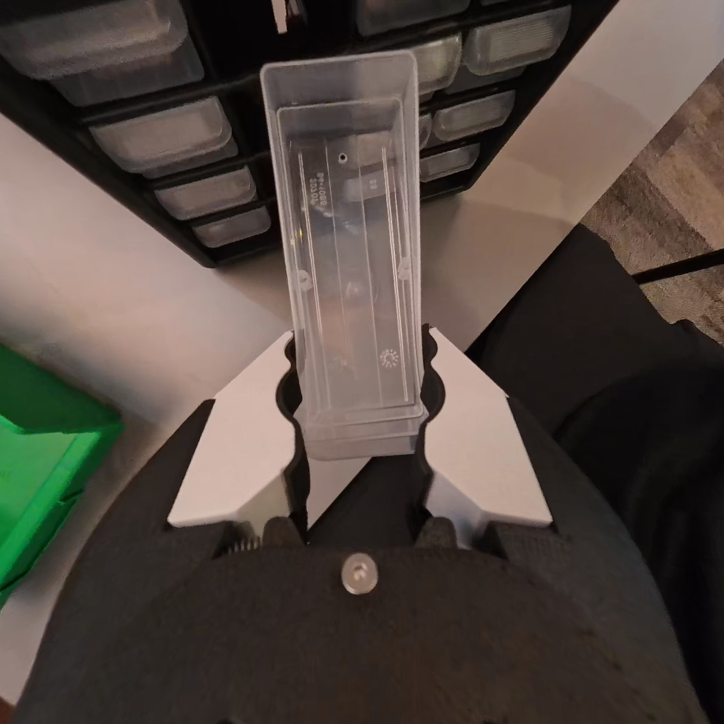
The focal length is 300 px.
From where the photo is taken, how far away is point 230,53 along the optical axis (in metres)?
0.131

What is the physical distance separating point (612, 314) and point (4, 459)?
0.605 metres

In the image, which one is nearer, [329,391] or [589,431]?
[329,391]

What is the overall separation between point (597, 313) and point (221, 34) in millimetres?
388

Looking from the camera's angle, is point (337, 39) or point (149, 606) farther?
point (337, 39)

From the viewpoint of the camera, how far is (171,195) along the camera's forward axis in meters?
0.180

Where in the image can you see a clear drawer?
(348,243)

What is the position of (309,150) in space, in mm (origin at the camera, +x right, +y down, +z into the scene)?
(-24, -98, 140)

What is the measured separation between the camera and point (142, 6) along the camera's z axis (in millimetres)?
94

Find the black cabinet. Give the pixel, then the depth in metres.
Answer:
(219, 164), 0.172 metres

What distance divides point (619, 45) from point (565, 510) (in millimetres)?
506

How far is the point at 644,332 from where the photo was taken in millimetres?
336

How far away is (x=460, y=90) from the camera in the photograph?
7.14 inches

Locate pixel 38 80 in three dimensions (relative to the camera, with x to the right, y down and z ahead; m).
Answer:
(-0.115, -0.100, 0.108)

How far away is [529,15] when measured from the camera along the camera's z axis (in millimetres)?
147

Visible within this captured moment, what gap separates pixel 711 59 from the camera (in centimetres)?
33.3

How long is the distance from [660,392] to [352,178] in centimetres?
32.7

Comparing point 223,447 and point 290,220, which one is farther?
point 290,220

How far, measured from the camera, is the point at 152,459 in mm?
73
